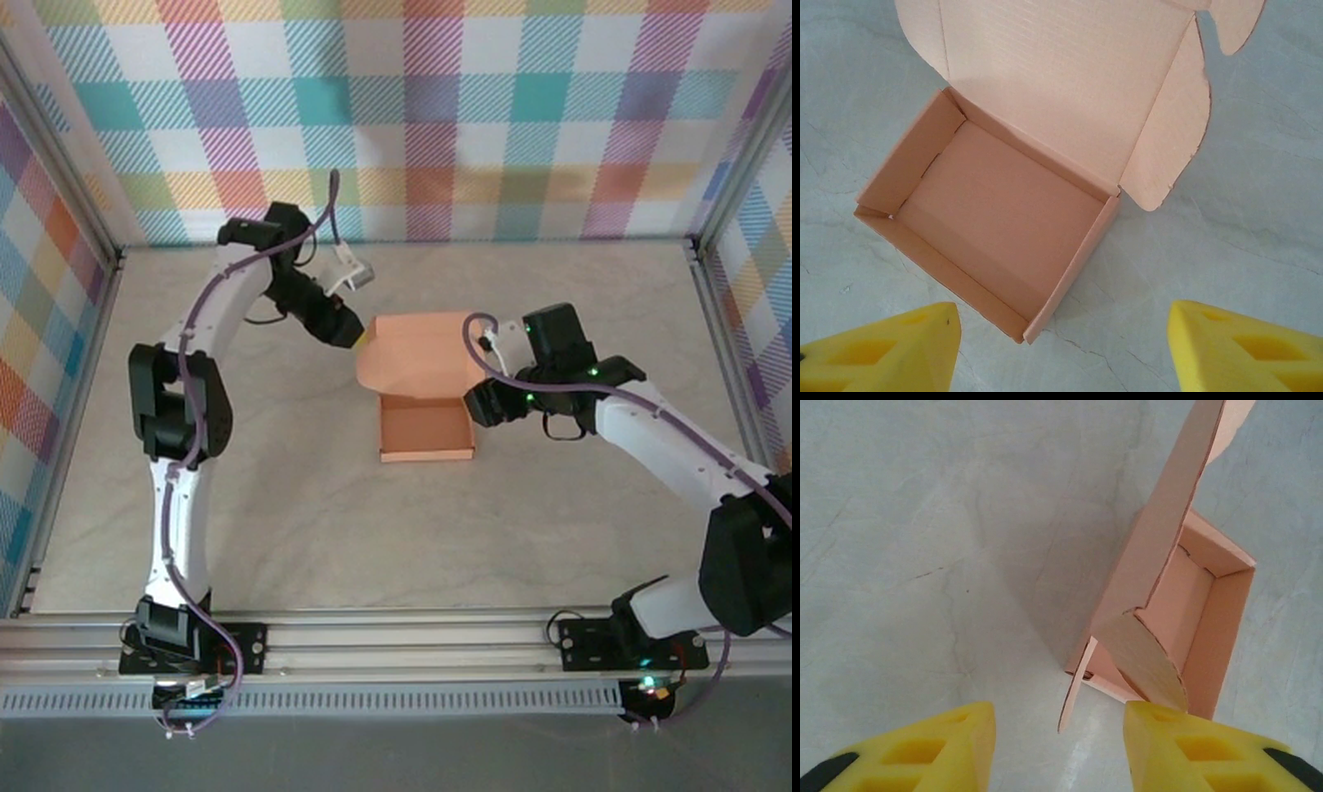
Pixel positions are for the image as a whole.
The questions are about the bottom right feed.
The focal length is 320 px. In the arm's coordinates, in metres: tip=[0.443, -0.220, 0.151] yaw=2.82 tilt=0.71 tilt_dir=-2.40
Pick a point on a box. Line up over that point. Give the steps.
Box: pixel (1213, 614)
Going straight down, the gripper lands at: (982, 677)
Offset right in the picture ≈ 0.195 m
Offset up in the picture ≈ 0.047 m
Picture right, in the arm's axes = (cos(yaw), sin(yaw)) = (cos(2.82), sin(2.82)) = (-0.949, 0.316)
Picture up, in the arm's axes = (-sin(yaw), cos(yaw)) = (-0.316, -0.949)
Move = offset right × picture right + offset up × picture up = 0.195 × (-0.949, 0.316) + 0.047 × (-0.316, -0.949) = (-0.200, 0.017) m
Target = tip + move = (0.443, -0.220) + (-0.200, 0.017) = (0.243, -0.203) m
Length of the move = √((-0.200)² + 0.017²) = 0.201 m
Lined up already (within 0.02 m)? 0.201 ≥ 0.02, so no
